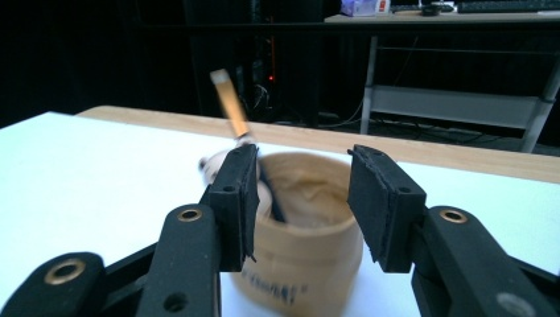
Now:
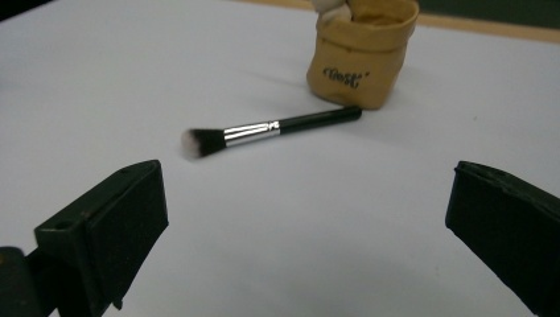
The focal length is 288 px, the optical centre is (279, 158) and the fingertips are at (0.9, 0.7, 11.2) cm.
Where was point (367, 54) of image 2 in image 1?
[298, 265]
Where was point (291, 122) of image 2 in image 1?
out of view
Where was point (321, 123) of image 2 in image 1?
out of view
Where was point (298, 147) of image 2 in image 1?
out of view
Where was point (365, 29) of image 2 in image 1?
[287, 234]
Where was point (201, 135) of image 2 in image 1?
out of view
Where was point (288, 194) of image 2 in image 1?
out of view
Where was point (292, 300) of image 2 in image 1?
out of view
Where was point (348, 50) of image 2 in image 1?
[268, 257]
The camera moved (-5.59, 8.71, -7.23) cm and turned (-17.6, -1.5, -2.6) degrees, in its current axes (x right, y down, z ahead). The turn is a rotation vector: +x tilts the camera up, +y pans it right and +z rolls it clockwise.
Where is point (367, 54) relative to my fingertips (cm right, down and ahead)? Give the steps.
Same point in image 1: (298, 265)
Lens distortion: small
Without the rotation = (298, 265) rotated by (17.6, 1.5, 2.6) degrees = (302, 173)
Shift in y = 173 - 54 = 119 px
Pixels from centre = 173 - 158 = 15 px
Depth = (focal length * move down - pixels from centre * move ahead) / shift = (288 * 8.71 - 15 * (-7.23)) / 119 = (2508.48 - (-108.45)) / 119 = 2616.93 / 119 = 22.0 cm
Right of the camera = (x - centre x) * depth / focal length = (367 - 279) * 22.0 / 288 = 6.7 cm
Down from the camera = (y - centre y) * depth / focal length = (54 - 158) * 22.0 / 288 = -7.9 cm
From the fingertips = (right, down, depth) - fingertips = (6.7, -7.9, 22.0) - (0.9, 0.7, 11.2) = (5.8, -8.6, 10.8) cm
Between the fingers? no
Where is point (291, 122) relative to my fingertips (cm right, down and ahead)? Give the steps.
Same point in image 1: out of view, so can't triangulate
Depth by eye ~ 23.9 cm
Right of the camera = (x - centre x) * depth / focal length = (291 - 279) * 23.9 / 288 = 1.0 cm
Down from the camera = (y - centre y) * depth / focal length = (122 - 158) * 23.9 / 288 = -3.0 cm
From the fingertips = (right, down, depth) - fingertips = (1.0, -3.0, 23.9) - (0.9, 0.7, 11.2) = (0.1, -3.7, 12.7) cm
Between the fingers? no
